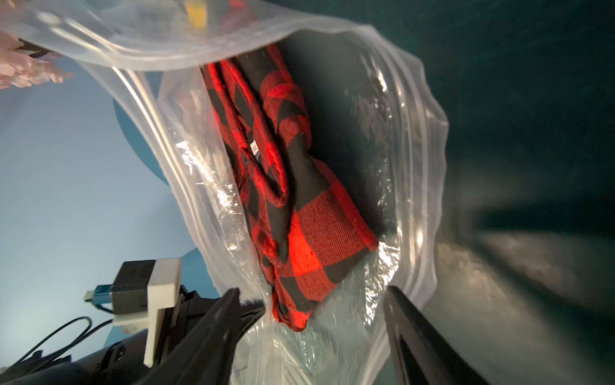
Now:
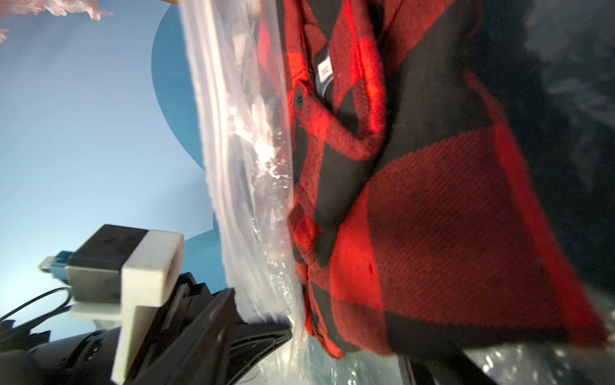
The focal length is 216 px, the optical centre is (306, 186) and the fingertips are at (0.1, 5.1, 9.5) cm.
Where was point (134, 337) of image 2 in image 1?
[157, 332]
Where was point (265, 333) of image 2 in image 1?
[247, 311]
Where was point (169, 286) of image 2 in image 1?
[177, 293]
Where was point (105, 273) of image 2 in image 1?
[137, 292]
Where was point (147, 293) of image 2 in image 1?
[165, 299]
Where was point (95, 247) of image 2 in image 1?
[125, 278]
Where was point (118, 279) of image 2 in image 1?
[145, 294]
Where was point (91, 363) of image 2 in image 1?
[121, 362]
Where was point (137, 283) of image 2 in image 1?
[158, 294]
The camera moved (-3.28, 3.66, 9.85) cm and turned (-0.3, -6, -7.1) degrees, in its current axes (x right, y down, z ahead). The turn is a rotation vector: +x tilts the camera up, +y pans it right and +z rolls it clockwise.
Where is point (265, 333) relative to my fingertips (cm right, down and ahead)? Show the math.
Same point in image 1: (247, 311)
Lens distortion: small, but non-square pixels can throw off triangulation
Depth ≈ 16.7 cm
Right of the camera ≈ -3.2 cm
Down from the camera ≈ 10.6 cm
From the fingertips = (right, down, depth) - fingertips = (-3.2, 10.6, 16.7) - (0.1, 5.1, 9.5) = (-3.3, 5.5, 7.2) cm
Between the fingers? no
